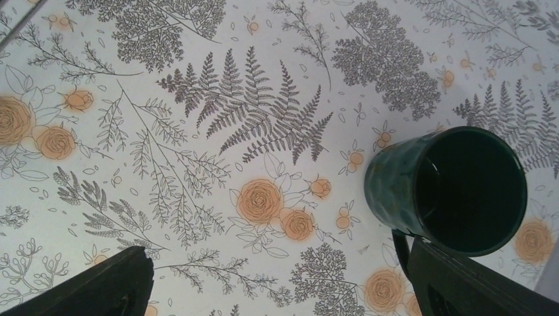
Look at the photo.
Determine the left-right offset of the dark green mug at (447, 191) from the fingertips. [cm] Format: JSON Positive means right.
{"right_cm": 14.9}

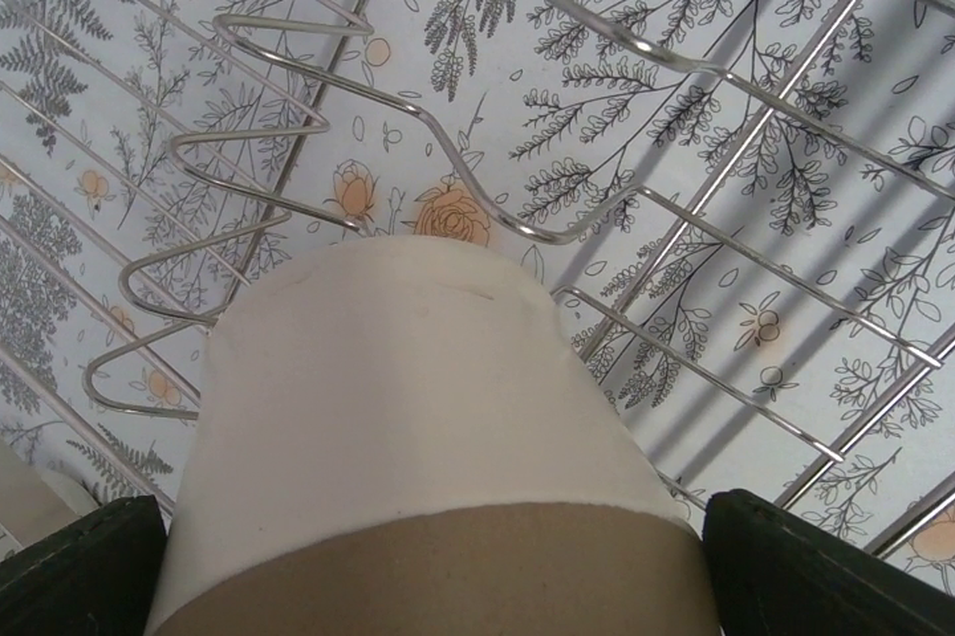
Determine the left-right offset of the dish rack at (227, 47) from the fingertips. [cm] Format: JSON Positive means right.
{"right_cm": -7.6}

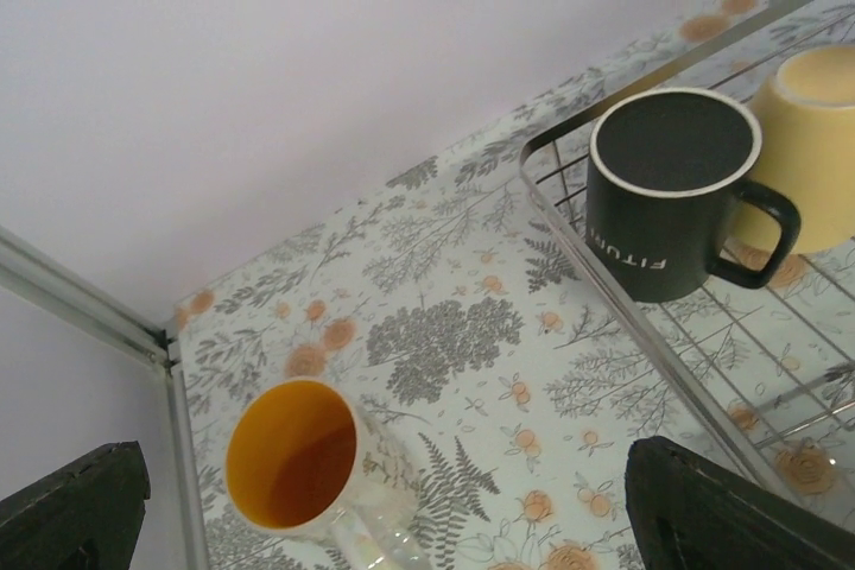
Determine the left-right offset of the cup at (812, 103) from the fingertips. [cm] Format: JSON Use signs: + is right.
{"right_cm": 23.1}

